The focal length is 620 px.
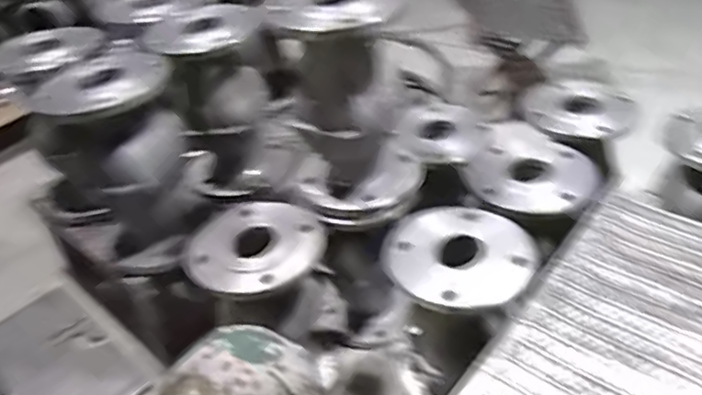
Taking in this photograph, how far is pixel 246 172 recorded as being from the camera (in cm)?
106.9

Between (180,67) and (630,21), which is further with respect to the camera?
(630,21)

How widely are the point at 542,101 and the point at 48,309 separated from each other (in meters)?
0.949

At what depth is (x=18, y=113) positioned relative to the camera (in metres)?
1.462

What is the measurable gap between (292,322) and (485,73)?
3.509 ft

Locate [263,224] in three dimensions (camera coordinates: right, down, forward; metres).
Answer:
(-0.122, 0.038, 0.856)

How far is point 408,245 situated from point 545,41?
0.789m

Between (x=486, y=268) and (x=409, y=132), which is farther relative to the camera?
(x=409, y=132)

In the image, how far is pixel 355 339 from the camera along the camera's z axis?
1021 mm

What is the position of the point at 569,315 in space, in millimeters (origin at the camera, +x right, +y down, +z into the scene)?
(272, 147, 768)

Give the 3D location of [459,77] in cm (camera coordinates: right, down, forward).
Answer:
(30.3, -33.4, 171.8)

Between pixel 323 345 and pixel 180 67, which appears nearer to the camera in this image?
pixel 180 67

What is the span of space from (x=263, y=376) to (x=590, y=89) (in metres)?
0.819

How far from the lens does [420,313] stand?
2.685 feet

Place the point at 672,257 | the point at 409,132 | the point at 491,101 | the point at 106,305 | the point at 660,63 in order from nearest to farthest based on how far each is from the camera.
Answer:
1. the point at 672,257
2. the point at 409,132
3. the point at 106,305
4. the point at 491,101
5. the point at 660,63

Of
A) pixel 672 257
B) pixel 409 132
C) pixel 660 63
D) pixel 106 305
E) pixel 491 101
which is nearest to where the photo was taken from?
pixel 672 257

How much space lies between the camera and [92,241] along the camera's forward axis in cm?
100.8

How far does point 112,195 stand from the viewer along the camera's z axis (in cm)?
82.3

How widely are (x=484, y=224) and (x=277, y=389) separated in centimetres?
43.7

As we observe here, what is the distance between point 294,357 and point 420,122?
575 millimetres

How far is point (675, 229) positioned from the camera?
866mm

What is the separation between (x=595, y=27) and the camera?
2.055 m

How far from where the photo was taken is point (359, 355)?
1.038 meters
